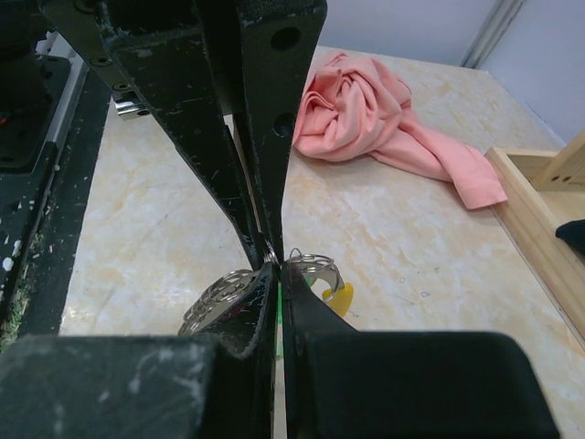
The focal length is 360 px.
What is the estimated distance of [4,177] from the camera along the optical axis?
320mm

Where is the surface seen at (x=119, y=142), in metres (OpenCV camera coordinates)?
(-0.187, -0.087, 0.384)

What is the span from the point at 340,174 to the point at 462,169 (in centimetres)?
14.8

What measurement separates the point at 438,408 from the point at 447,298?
350 mm

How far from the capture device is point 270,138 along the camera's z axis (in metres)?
0.116

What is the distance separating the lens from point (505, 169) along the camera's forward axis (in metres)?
0.429

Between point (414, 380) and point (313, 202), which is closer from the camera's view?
point (414, 380)

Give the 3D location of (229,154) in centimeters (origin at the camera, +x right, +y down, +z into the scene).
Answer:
(-2.0, -2.2, 11.6)

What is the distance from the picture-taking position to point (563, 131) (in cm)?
61.9

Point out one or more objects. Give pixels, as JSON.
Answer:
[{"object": "keyring", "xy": [313, 265]}, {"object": "green key", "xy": [280, 318]}]

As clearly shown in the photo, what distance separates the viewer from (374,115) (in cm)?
40.2

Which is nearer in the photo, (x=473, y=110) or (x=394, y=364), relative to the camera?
(x=394, y=364)

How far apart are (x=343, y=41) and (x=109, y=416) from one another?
2.554ft

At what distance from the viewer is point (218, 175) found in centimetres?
12.1

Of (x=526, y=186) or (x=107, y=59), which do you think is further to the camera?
(x=526, y=186)

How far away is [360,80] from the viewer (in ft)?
1.358

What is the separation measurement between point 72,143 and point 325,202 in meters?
0.285

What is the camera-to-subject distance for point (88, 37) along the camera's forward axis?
0.283ft
